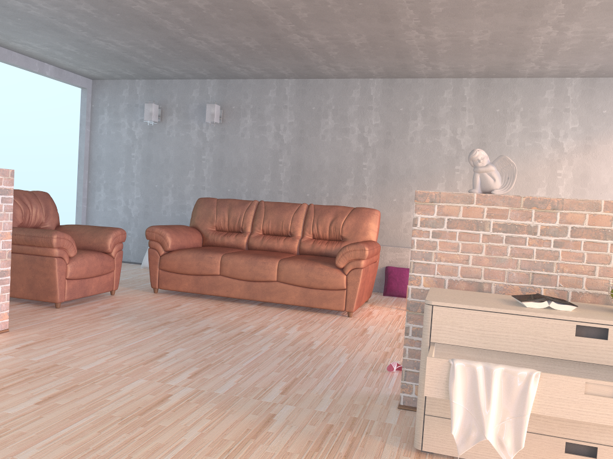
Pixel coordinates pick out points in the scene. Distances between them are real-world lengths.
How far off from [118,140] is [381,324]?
15.3ft

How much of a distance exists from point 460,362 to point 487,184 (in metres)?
0.98

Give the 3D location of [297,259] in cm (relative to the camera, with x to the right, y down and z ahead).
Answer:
(-8, 27, 480)

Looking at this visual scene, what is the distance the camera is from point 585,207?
231 cm

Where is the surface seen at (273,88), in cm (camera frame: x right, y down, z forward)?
(-40, -174, 655)

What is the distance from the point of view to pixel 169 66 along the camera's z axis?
20.5 feet

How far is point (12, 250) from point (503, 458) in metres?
3.89

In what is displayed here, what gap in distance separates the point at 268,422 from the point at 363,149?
4.42m

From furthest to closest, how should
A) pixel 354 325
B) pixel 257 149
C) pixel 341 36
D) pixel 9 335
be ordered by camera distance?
pixel 257 149
pixel 341 36
pixel 354 325
pixel 9 335

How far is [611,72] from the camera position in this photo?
5.32m

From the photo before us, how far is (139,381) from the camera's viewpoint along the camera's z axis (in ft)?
8.87

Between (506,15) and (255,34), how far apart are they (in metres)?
2.15

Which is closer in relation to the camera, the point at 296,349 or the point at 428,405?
the point at 428,405

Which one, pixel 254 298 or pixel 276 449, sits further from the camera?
pixel 254 298

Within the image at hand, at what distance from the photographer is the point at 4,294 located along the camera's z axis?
3.42 m

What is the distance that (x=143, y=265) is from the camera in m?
6.75

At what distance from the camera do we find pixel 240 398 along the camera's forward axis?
255 cm

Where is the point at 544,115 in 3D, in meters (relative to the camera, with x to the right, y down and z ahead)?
(2.55, -1.23, 5.69)

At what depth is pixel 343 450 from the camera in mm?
2083

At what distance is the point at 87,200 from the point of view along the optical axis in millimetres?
7362

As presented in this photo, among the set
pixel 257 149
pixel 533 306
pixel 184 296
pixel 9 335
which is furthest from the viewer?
pixel 257 149

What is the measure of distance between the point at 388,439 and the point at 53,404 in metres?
1.47

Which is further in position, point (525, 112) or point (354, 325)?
point (525, 112)
